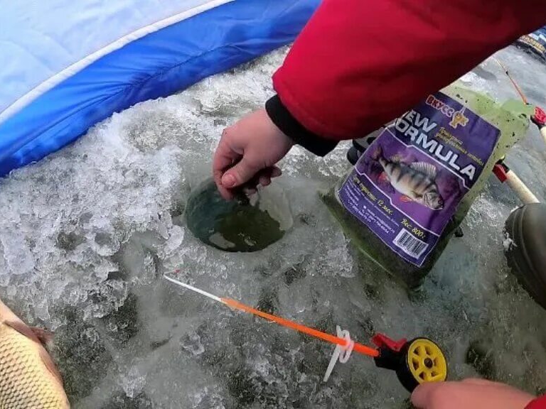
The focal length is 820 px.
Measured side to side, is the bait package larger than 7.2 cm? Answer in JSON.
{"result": true}

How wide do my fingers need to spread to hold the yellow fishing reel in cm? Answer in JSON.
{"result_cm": 6.0}

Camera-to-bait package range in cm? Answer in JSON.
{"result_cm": 106.1}

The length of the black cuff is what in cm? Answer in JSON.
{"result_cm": 8.9}

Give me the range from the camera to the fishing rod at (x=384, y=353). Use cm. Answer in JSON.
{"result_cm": 97.3}

